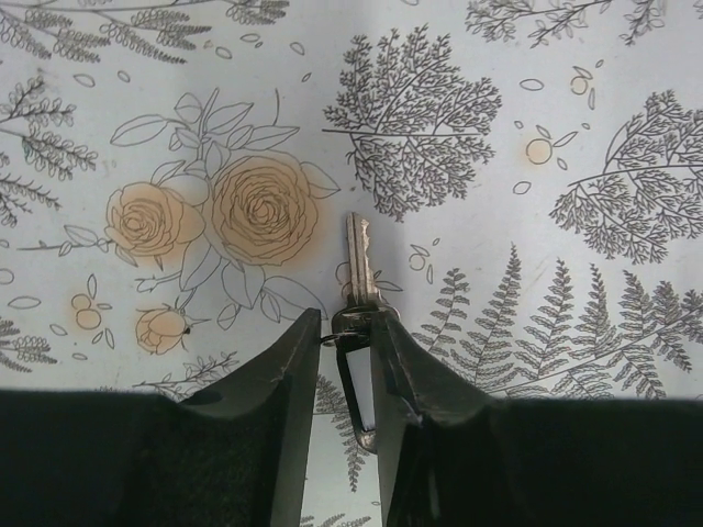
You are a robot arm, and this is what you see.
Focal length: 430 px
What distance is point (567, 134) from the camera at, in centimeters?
Point (567, 134) sits about 14.8 centimeters away.
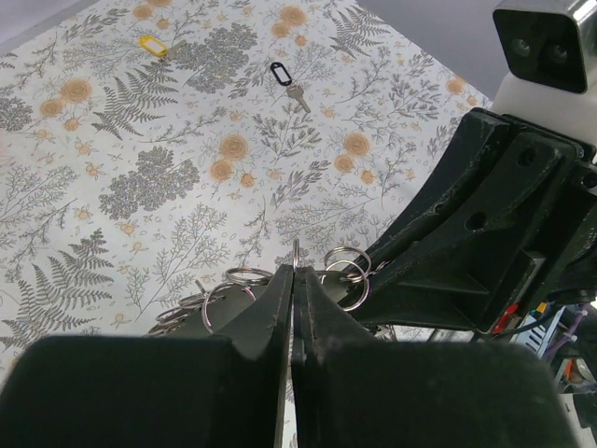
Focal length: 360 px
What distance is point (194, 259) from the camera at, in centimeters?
Point (194, 259) sits about 45.4 centimeters away.
